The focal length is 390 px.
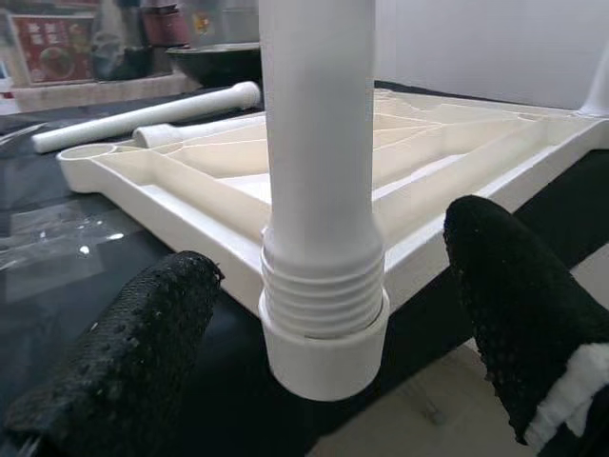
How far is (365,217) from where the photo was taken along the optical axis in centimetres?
10.5

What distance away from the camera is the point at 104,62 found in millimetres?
1249

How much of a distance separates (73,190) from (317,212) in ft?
1.222

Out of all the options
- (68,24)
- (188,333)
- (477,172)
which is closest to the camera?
(188,333)

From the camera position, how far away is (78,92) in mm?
1211

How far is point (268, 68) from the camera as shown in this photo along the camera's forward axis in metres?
0.090

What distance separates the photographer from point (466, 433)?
0.845 meters

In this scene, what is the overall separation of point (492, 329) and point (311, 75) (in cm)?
6.5

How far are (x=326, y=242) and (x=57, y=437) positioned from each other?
68 mm

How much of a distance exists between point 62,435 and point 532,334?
73 mm

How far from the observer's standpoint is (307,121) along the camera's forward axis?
8.9 centimetres

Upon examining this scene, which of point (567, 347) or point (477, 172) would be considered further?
point (477, 172)

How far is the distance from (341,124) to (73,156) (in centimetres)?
38.8

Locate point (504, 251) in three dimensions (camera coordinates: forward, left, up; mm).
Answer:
(74, -38, -5)

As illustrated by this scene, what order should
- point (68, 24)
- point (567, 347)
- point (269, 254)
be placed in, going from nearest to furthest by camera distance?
point (567, 347), point (269, 254), point (68, 24)

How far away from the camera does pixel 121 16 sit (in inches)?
49.57

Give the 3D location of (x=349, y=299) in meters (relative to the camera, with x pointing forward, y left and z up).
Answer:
(0.107, -0.012, -0.020)

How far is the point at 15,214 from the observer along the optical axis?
0.349 metres

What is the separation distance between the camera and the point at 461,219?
9.0cm

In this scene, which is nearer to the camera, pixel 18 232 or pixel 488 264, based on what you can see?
pixel 488 264

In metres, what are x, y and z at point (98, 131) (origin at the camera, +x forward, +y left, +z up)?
(0.564, 0.305, 0.138)

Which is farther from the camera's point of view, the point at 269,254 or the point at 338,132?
the point at 269,254

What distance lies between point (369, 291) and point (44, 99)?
1395 mm
